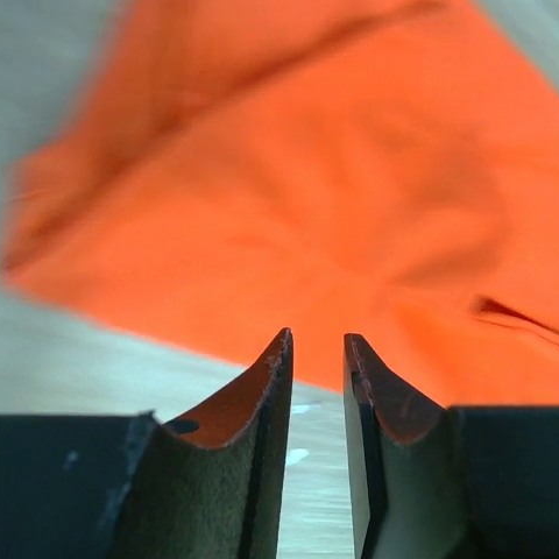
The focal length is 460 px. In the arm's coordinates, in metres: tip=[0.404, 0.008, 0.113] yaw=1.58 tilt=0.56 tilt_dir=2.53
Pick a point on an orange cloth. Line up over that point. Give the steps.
Orange cloth: pixel (325, 169)
Spot straight below the gripper: (261, 249)
Gap right in the image ≈ 0.034 m
Gap up in the image ≈ 0.036 m
Image right, in the arm's axes = (cos(yaw), sin(yaw)) = (cos(1.58), sin(1.58)) = (-0.009, 1.000)
Image up, in the arm's axes = (-sin(yaw), cos(yaw)) = (-1.000, -0.009)
Move = gap right · image right + gap up · image up = 0.034 · (-0.009, 1.000) + 0.036 · (-1.000, -0.009) = (-0.036, 0.034) m
New position = tip + move = (0.404, 0.008) + (-0.036, 0.034) = (0.368, 0.042) m
Distance to move = √((-0.036)² + 0.034²) = 0.050 m
Lined up before the move (within 0.02 m)? 0.050 ≥ 0.02, so no
